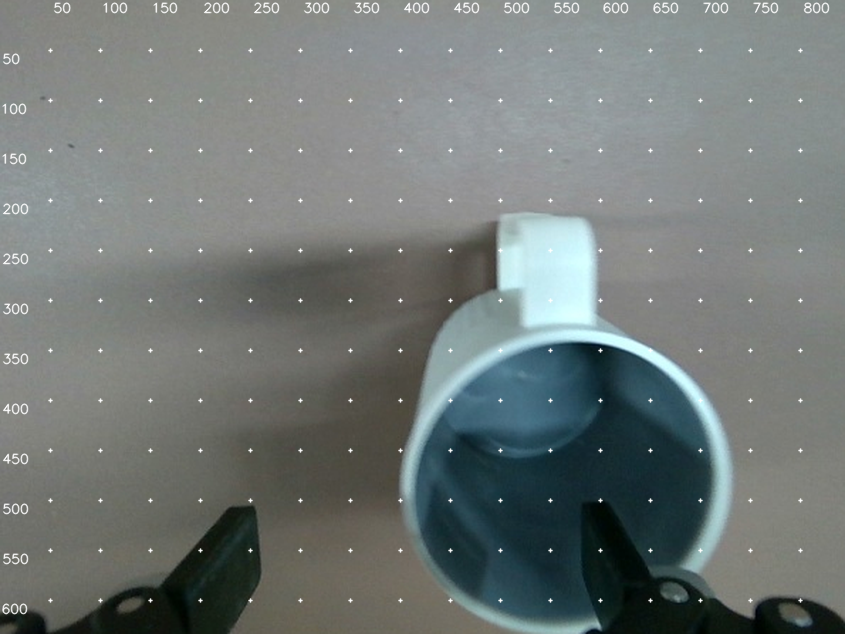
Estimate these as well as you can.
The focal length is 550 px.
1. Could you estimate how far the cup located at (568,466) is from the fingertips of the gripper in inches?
2.8 inches, roughly.
